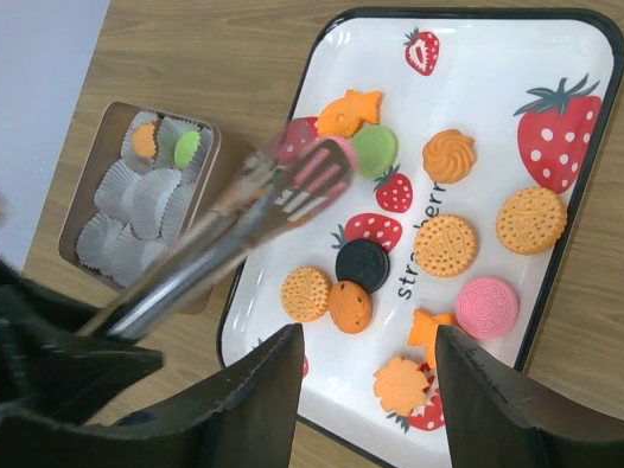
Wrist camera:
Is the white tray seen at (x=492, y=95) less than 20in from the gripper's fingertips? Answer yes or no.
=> yes
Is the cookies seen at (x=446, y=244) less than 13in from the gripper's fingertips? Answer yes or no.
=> yes
